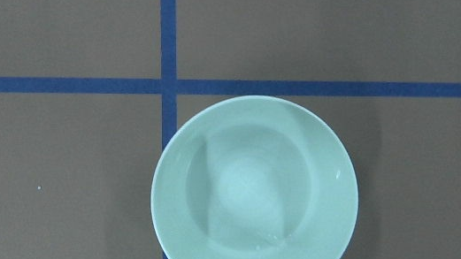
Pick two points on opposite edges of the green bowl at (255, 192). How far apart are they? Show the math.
Physical size ≈ 12.1 cm
Edge pixels: (162, 246), (347, 153)
Size in pixels = sqrt((347 - 162)^2 + (246 - 153)^2) = 207 px
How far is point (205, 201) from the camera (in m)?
0.276
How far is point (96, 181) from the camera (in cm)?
27.8
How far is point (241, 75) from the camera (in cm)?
27.8
